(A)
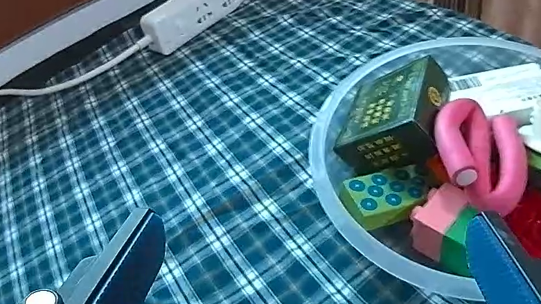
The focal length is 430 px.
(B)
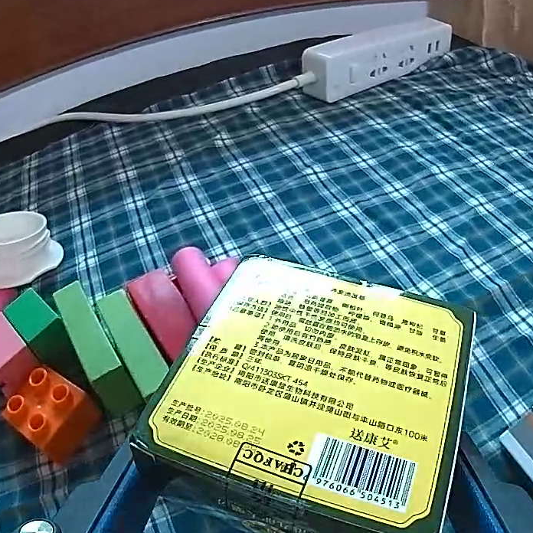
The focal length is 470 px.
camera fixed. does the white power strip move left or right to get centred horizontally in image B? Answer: left
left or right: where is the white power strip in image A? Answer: left
